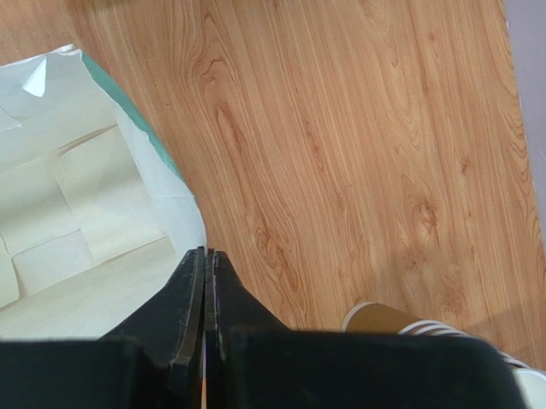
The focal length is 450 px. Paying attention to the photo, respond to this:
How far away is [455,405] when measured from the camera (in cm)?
3.3

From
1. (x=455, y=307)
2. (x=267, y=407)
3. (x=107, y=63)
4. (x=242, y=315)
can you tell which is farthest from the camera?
(x=455, y=307)

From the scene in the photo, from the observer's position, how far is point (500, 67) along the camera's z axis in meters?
0.54

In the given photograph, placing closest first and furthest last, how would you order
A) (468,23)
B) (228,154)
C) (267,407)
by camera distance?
(267,407), (228,154), (468,23)

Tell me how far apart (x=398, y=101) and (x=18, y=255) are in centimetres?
40.6

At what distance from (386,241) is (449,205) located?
8.8cm

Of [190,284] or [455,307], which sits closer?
[190,284]

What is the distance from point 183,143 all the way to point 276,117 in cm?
9.7

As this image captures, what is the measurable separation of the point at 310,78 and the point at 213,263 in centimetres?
36.2

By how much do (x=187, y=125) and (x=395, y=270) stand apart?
0.943ft

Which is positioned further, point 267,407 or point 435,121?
point 435,121

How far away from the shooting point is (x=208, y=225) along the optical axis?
43.5 centimetres

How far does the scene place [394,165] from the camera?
50.7 cm

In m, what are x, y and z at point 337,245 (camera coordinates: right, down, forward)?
(0.067, 0.044, 0.494)

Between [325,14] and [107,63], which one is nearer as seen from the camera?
[107,63]

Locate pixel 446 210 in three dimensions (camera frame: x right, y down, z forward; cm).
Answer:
(19.4, 0.7, 54.3)

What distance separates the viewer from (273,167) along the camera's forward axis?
452mm

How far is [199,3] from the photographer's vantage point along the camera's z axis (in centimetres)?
40.1

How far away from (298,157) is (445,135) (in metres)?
0.18

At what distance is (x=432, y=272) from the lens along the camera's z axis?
548mm

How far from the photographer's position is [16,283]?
0.35 meters

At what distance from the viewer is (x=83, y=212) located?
370 mm

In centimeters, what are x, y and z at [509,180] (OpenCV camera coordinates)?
(27.4, -2.8, 57.2)
